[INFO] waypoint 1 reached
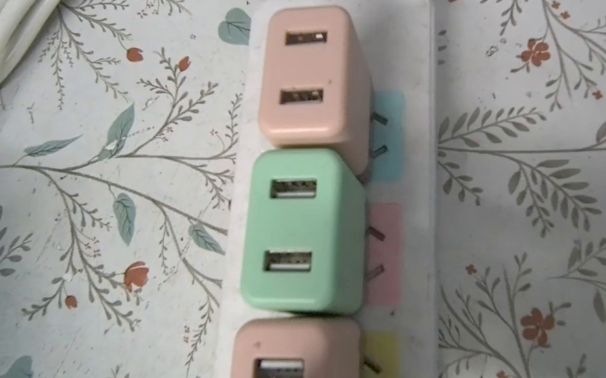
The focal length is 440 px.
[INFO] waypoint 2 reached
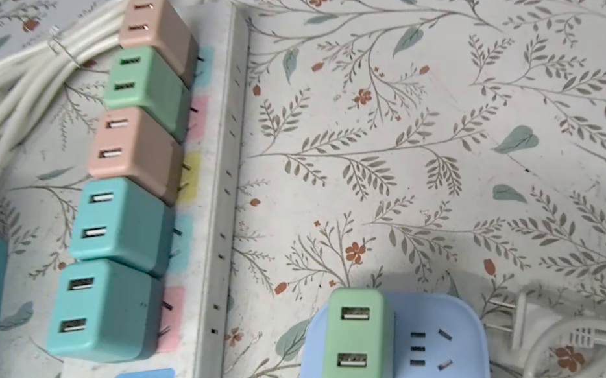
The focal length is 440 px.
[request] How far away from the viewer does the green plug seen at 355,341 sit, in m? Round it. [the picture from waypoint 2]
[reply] Somewhere near 0.19 m.
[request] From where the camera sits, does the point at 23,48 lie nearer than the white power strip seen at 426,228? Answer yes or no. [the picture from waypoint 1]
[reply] no
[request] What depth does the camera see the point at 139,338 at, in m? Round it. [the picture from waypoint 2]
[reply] About 0.25 m.
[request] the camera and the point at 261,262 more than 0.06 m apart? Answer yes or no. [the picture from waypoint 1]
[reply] yes
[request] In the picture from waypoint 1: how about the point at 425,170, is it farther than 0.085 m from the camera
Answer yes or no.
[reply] yes
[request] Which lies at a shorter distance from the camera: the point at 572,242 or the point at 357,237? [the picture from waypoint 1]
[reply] The point at 357,237, I think.
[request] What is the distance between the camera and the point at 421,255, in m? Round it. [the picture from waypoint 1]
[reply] Somewhere near 0.15 m.
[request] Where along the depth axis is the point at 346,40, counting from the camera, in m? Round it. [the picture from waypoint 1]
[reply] I'd estimate 0.13 m.
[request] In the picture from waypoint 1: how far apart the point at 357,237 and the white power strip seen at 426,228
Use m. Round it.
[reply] About 0.03 m apart.
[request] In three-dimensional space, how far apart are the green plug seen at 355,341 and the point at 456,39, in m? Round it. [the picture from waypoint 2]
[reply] Approximately 0.24 m.
